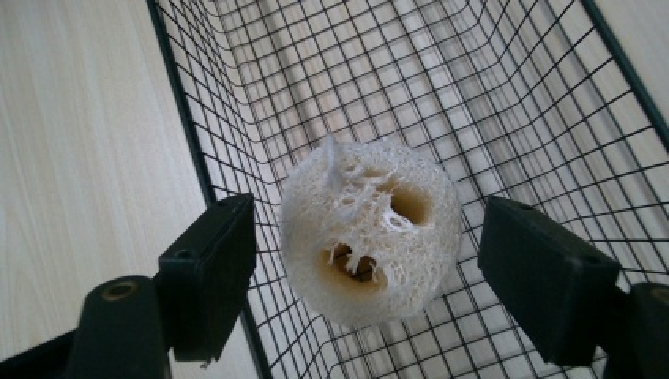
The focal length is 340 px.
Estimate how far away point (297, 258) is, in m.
0.09
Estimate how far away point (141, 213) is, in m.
0.21
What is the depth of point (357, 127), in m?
0.20
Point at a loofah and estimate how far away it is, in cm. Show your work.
Location: (370, 206)
Opposite edges: (370, 144), (370, 324)
Apparent size = 324 − 144 = 180 px
Real size ≈ 5.0 cm
Depth = focal length × real size / apparent size = 340 × 5.0 / 180 = 9.4 cm
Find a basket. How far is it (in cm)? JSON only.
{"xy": [496, 82], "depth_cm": 19.1}
